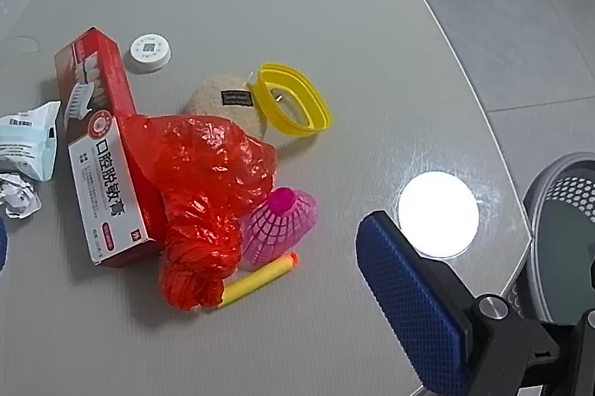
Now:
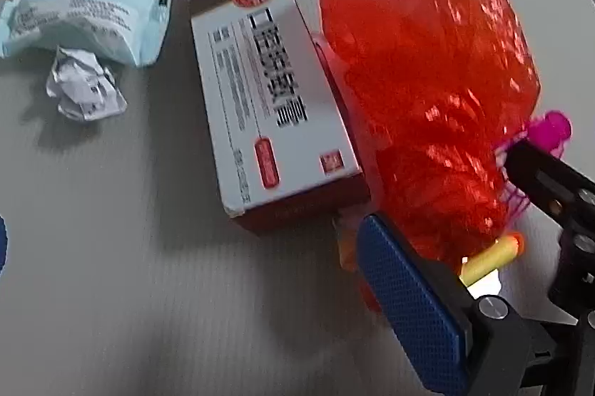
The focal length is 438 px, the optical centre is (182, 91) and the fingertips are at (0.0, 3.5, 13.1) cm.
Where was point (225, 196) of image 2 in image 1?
[91, 254]
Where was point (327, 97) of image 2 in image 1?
[133, 198]
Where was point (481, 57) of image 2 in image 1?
[204, 175]
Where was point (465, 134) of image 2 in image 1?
[198, 218]
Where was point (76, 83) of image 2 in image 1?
[12, 196]
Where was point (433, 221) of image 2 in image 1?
[185, 265]
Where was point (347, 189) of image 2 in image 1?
[150, 245]
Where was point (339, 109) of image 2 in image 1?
[139, 205]
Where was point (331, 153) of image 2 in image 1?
[136, 230]
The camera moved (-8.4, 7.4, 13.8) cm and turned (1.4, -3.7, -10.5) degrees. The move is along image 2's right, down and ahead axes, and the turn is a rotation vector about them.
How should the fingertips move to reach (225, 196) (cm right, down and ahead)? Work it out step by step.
Same point in image 1: (91, 254)
Lens distortion: too large to triangulate
Depth: about 15.9 cm
Right of the camera = (x - centre x) * depth / focal length = (225 - 182) * 15.9 / 438 = 1.6 cm
Down from the camera = (y - centre y) * depth / focal length = (196 - 91) * 15.9 / 438 = 3.8 cm
Offset = (right, down, depth) - fingertips = (1.6, 3.8, 15.9) - (0.0, 3.5, 13.1) = (1.6, 0.3, 2.8) cm
Would closing now pinch that exact spot? no
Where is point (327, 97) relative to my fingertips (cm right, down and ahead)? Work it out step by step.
Same point in image 1: (133, 198)
Lens distortion: small
With the camera's turn undone = (133, 198) rotated by (-1.4, 3.7, 10.5) degrees = (142, 200)
Disparity in x = 142 - 327 = -185 px
Pixels from centre = 142 - 182 = -40 px
Depth = (focal length * move right - pixels from centre * move ahead) / disparity = (438 * (-8.4) - (-40) * 13.8) / (-185) = (-3679.2 - (-552)) / (-185) = -3127.2 / (-185) = 16.9 cm
Right of the camera: about 5.8 cm
Down from the camera: about 0.2 cm
Offset = (right, down, depth) - fingertips = (5.8, 0.2, 16.9) - (0.0, 3.5, 13.1) = (5.8, -3.3, 3.8) cm
Would closing now pinch that exact spot? no
